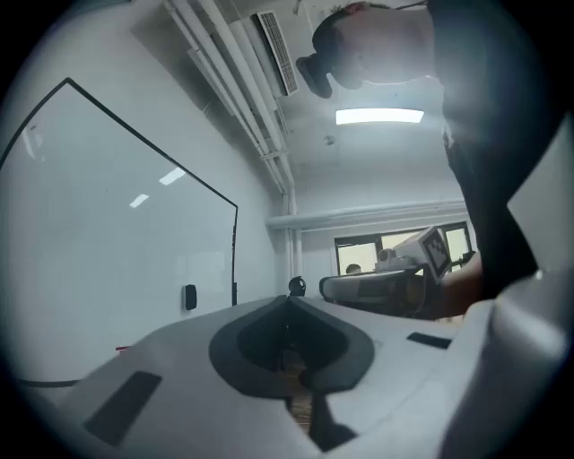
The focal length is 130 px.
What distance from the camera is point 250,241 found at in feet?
5.934

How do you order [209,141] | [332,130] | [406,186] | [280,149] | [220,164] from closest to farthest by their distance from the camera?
[209,141], [220,164], [280,149], [332,130], [406,186]

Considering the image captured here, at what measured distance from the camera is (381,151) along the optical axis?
2.214 metres

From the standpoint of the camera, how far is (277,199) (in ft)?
9.247

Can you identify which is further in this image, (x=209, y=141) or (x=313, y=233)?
(x=313, y=233)

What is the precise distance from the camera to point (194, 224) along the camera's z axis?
0.641 meters

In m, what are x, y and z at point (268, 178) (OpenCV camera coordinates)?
(-0.392, -1.088, 2.722)

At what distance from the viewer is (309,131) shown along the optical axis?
1.952 meters

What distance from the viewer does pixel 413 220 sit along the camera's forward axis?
2.359 metres

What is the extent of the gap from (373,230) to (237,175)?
2618 mm

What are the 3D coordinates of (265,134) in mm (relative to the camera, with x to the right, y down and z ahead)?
(-300, -1294, 1592)

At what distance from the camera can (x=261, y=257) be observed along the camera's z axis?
2.069 meters

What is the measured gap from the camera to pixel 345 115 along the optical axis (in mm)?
1244

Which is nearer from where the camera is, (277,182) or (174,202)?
(174,202)

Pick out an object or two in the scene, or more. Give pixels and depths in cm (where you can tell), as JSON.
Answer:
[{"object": "whiteboard", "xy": [98, 261]}, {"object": "small black eraser", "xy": [189, 297], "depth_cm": 51.2}]

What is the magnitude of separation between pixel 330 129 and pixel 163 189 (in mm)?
2438

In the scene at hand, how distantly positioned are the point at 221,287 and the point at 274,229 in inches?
73.38

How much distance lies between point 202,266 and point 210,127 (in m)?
1.407
